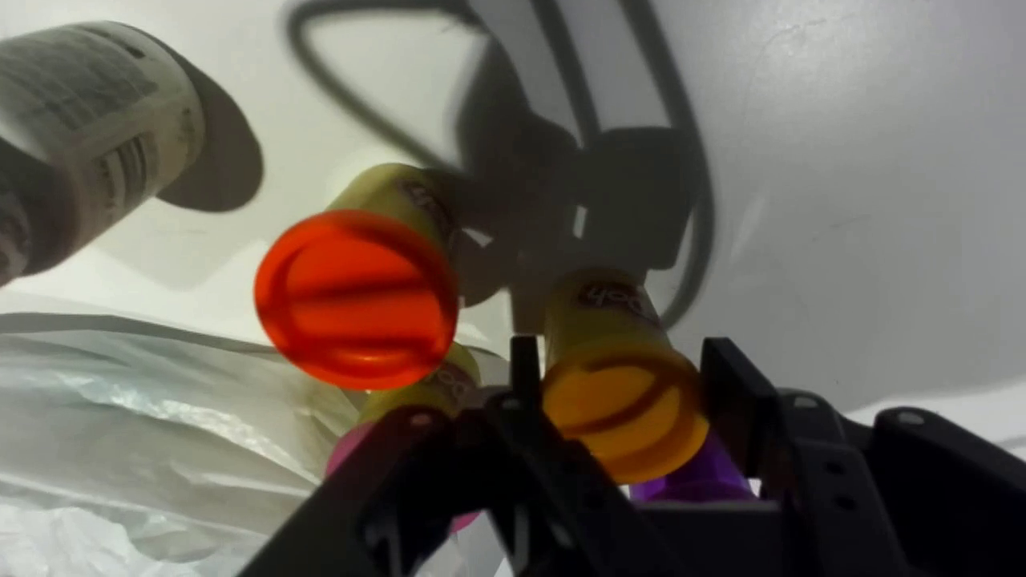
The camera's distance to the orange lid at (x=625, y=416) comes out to 16.3 centimeters.
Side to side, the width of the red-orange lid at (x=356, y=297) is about 5.0 centimeters.
